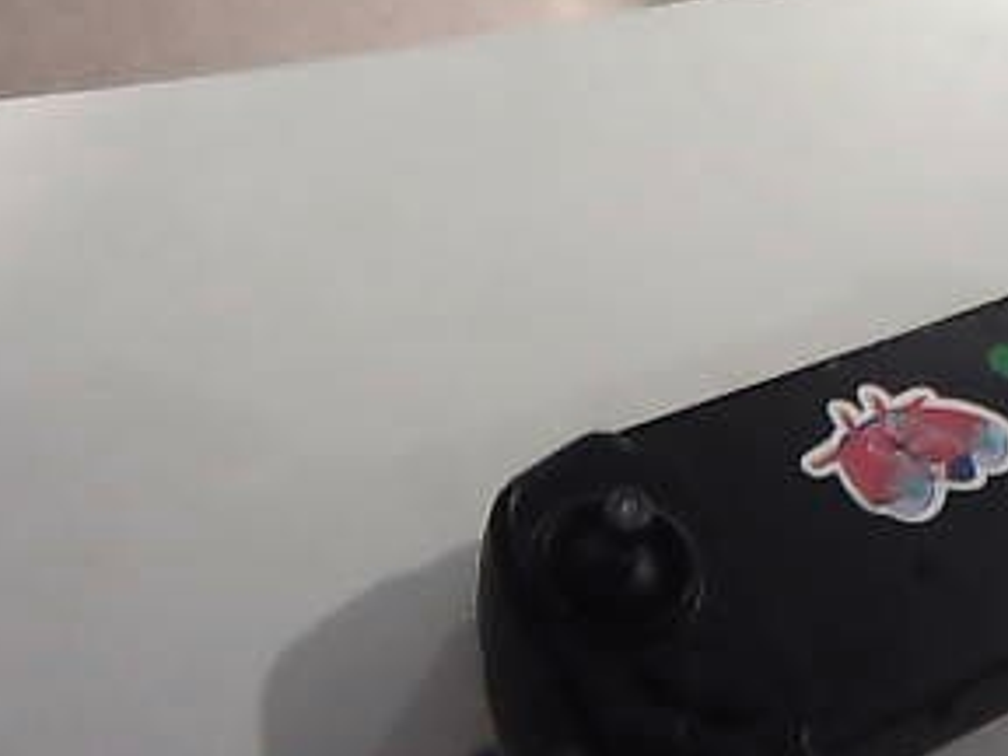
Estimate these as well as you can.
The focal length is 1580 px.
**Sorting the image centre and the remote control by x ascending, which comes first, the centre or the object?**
the centre

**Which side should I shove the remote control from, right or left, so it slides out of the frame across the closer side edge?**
left

